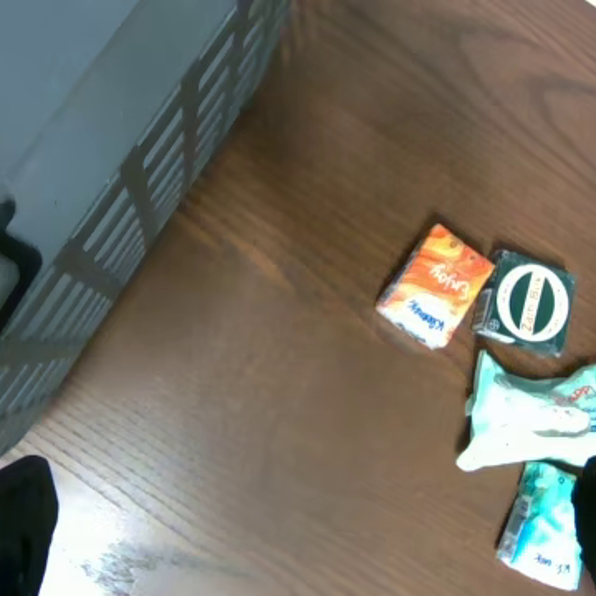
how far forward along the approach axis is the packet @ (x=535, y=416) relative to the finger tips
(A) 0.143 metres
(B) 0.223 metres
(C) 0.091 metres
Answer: B
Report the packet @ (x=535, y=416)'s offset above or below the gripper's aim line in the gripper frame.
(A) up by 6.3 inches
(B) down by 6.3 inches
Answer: B
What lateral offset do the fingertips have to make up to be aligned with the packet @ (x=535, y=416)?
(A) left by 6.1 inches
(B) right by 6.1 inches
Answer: B
